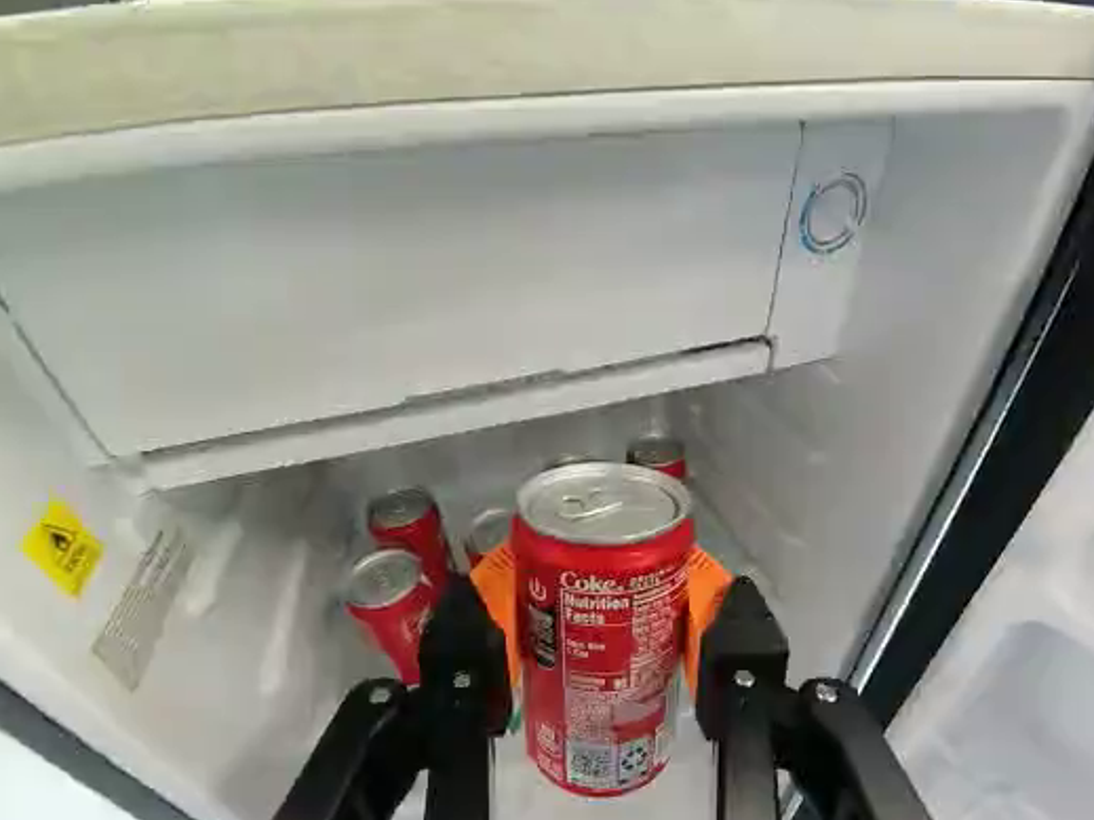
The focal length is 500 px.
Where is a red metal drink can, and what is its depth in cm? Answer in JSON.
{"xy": [603, 530], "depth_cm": 14.1}
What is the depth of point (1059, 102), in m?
0.169
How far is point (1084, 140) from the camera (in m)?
0.179
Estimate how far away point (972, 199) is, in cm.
21.8
